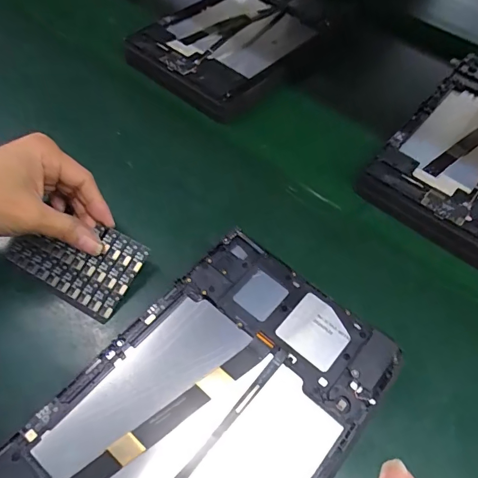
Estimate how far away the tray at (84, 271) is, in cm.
32.5
